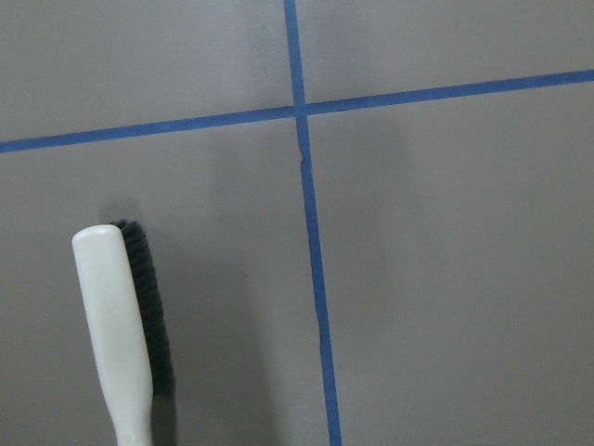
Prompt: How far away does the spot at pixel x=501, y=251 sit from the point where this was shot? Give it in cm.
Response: Looks like 36.7 centimetres.

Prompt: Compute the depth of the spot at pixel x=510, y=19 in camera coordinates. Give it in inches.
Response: That's 14.7 inches.

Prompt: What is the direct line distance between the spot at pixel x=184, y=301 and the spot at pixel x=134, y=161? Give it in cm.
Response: About 13.3 centimetres.

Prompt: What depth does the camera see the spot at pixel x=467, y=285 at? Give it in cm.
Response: Somewhere near 36.7 centimetres.

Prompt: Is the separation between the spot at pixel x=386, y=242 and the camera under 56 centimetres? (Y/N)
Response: Y.

